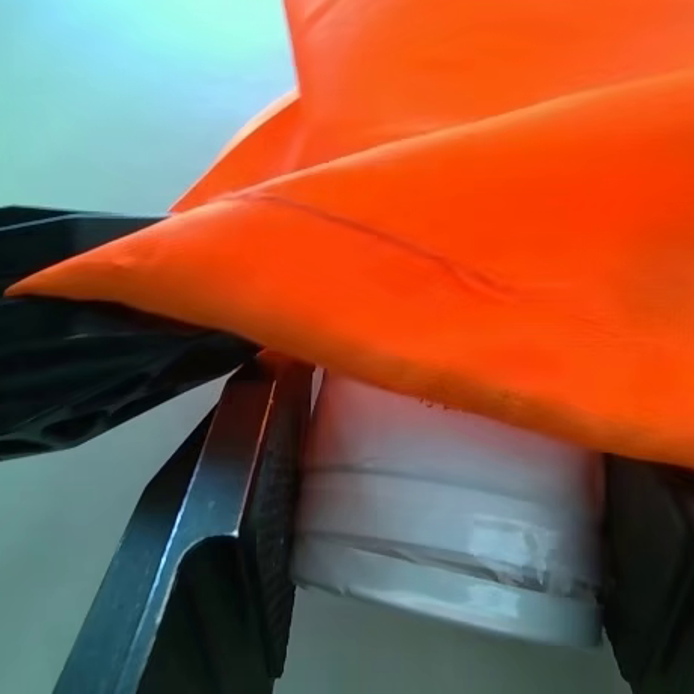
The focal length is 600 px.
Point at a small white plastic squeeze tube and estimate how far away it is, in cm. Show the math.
Position in the image: (445, 521)
Edges: (303, 477), (599, 550)
Apparent span = sqrt((599 - 303)^2 + (550 - 477)^2) = 305 px
Real span ≈ 3.7 cm
Depth = focal length * real span / apparent span = 600 * 3.7 / 305 = 7.3 cm
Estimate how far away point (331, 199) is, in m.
0.063
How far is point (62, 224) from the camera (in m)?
0.071
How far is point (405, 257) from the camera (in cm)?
6.3
